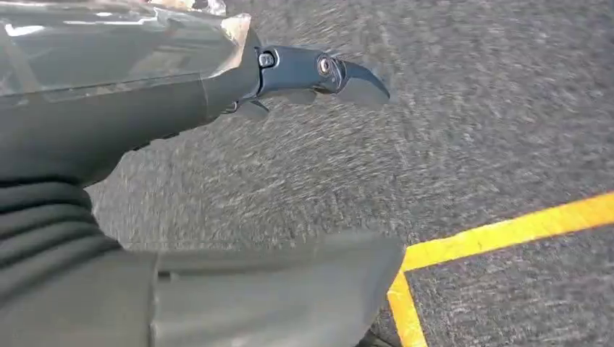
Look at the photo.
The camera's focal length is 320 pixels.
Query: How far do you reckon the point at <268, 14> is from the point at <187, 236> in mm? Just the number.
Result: 469
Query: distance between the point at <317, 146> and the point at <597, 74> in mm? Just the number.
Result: 378
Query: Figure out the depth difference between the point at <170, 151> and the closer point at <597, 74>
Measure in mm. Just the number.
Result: 281
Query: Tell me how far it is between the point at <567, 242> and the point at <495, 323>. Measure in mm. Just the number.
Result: 129
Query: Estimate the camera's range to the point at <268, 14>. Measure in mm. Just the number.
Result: 627
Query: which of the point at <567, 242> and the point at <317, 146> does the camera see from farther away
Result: point at <317, 146>
